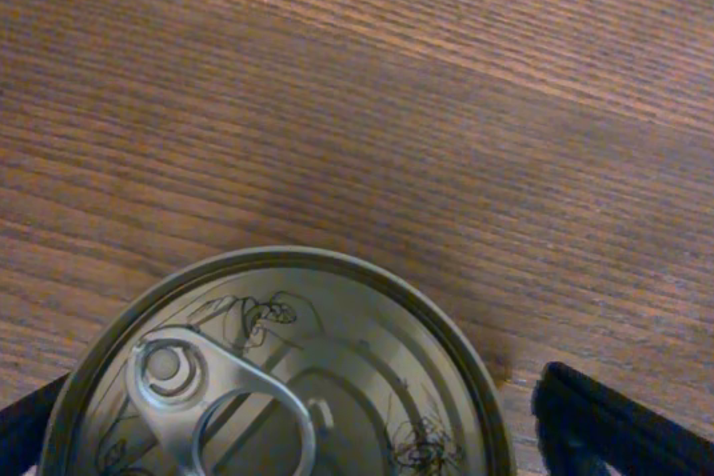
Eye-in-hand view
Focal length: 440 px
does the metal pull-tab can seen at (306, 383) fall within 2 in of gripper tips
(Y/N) Y
